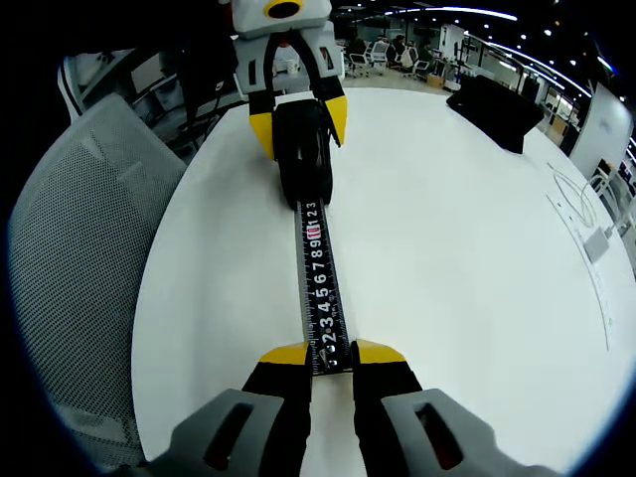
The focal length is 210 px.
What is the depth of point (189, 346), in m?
0.123
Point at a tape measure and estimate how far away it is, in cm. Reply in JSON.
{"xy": [325, 327], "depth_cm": 12.4}
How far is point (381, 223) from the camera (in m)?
0.177
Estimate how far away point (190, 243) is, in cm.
17.9
